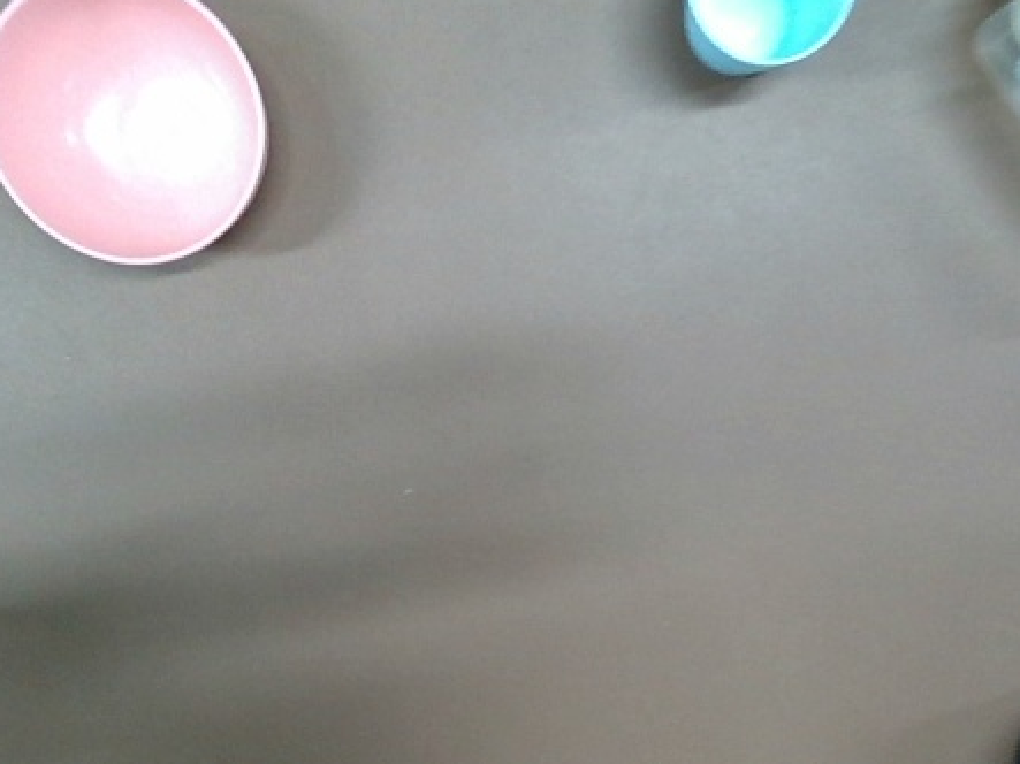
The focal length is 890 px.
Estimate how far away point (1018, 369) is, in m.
0.523
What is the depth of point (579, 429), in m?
0.522
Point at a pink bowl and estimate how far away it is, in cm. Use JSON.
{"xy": [120, 109], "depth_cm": 46.5}
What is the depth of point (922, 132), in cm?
48.8
